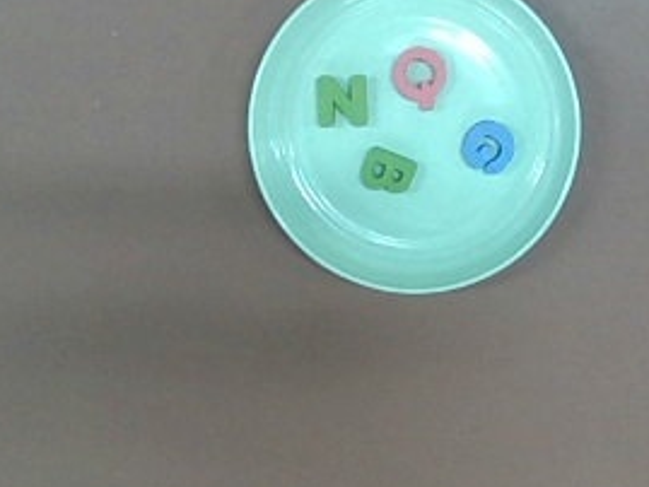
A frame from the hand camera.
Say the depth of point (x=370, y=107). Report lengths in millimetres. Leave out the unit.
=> 575
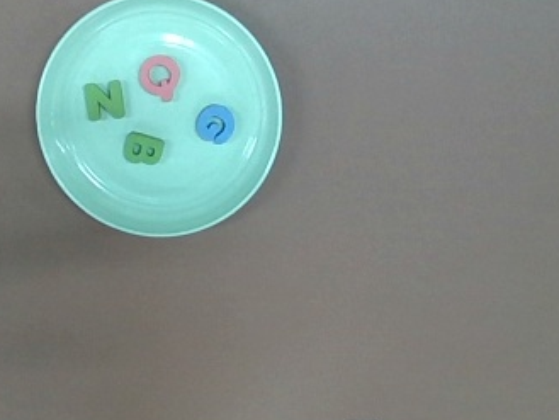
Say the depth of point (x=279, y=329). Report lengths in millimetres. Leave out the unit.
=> 612
